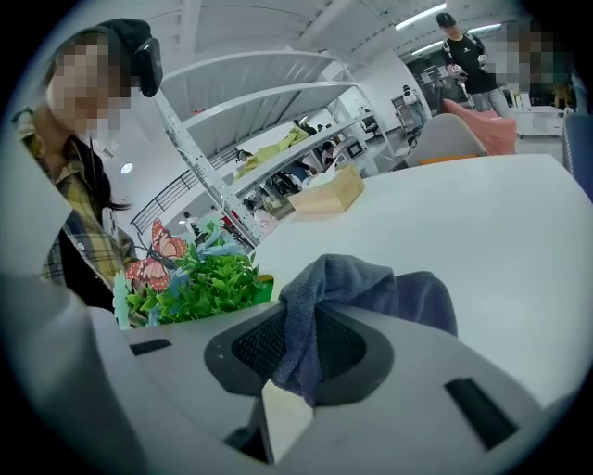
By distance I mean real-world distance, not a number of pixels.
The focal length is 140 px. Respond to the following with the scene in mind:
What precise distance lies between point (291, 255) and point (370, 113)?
6.230 ft

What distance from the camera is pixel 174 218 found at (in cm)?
482.3

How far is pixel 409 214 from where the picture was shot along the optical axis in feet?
0.67

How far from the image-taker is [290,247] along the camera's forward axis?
0.37 meters

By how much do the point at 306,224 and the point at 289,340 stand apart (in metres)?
0.34

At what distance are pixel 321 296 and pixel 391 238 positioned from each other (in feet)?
0.53

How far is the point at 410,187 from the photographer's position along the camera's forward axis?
0.822 ft

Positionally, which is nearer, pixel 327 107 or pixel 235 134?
pixel 235 134

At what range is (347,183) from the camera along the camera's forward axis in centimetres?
33.1

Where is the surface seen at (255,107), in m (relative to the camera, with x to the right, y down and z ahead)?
(-0.320, -0.886, 0.766)

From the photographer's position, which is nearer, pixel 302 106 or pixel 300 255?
pixel 300 255

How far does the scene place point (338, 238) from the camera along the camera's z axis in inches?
10.68

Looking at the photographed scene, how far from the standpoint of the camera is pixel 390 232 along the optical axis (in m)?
0.20

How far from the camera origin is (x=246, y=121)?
884mm

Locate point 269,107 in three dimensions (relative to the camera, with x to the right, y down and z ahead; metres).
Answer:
(-0.253, -1.010, 0.888)

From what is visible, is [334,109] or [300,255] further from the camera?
[334,109]

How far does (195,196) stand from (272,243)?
675.2cm

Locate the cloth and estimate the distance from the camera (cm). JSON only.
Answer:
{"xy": [361, 288], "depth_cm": 9.9}
